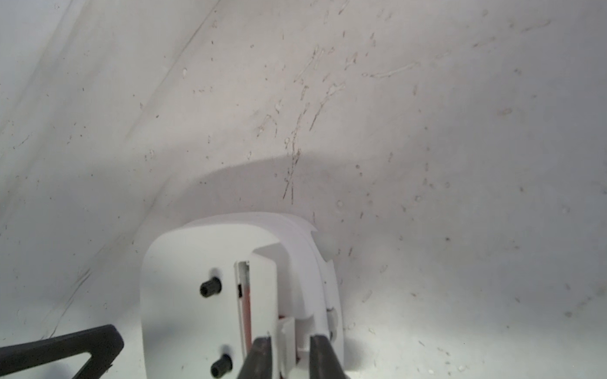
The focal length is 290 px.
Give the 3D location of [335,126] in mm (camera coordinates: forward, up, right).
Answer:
(144, 29, 15)

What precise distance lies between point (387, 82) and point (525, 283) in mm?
93

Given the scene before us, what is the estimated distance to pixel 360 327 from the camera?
139 millimetres

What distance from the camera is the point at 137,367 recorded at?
0.192m

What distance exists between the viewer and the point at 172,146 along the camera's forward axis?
182 millimetres

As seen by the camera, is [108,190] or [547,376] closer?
[547,376]

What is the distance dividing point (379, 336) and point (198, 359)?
0.265 feet

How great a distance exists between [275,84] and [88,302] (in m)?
0.206

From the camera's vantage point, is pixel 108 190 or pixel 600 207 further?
pixel 108 190

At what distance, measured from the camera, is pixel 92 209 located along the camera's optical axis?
0.211 meters

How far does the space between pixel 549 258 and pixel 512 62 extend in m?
0.071

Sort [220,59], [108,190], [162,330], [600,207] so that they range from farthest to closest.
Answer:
[108,190] → [220,59] → [162,330] → [600,207]

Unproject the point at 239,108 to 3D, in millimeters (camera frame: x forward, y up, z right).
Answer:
(164, 43, -37)

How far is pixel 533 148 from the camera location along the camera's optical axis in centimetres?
11.6

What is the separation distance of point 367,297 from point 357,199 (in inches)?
1.67

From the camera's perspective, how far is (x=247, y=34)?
162mm

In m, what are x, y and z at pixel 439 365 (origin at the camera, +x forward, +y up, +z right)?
(0.127, -0.069, 0.056)

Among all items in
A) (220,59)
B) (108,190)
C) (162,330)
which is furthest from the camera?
(108,190)

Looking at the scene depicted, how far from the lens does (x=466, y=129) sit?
124mm

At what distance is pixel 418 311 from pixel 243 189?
102mm

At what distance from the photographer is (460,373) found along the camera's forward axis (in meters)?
0.124

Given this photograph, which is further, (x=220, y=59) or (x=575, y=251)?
(x=220, y=59)

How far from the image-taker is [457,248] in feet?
0.409
